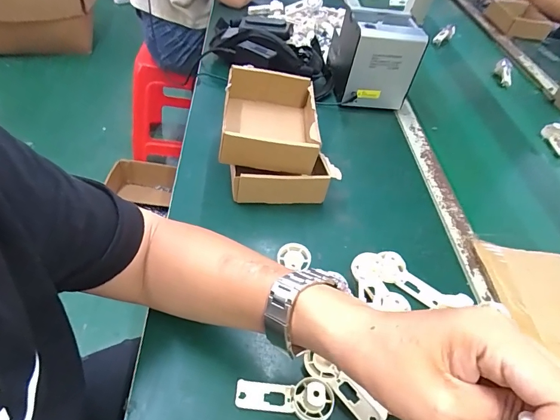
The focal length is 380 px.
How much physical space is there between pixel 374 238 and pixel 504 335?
343mm

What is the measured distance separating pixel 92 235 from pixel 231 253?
11.5 centimetres

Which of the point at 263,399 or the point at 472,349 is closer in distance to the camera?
the point at 472,349

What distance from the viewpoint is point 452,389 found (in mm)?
198

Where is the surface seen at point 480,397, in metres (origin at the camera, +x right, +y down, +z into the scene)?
(0.102, 0.096, 0.199)

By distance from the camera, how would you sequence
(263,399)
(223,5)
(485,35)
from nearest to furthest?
(263,399) < (223,5) < (485,35)

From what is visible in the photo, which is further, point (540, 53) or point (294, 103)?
point (540, 53)

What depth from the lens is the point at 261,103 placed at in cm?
63.3

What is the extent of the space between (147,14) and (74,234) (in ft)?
3.485

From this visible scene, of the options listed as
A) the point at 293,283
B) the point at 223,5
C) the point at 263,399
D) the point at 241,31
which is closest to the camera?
the point at 293,283

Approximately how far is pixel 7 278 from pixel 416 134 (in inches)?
27.36

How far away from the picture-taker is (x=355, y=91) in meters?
0.749

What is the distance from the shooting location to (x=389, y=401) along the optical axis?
0.209 metres

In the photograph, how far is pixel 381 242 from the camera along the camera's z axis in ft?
1.718

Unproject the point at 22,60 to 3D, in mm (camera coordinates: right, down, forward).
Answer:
(-1312, -760, 1915)

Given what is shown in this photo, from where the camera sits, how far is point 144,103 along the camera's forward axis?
4.619 ft

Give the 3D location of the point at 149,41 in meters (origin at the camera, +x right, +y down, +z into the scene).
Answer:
(-0.430, -0.554, 1.262)

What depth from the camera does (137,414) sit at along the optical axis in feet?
1.133

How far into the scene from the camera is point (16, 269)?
0.254 m

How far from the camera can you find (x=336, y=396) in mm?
375

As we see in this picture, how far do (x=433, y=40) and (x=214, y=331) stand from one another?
1060 mm

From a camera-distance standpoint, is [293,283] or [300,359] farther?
[300,359]

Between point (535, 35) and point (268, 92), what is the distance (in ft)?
3.687
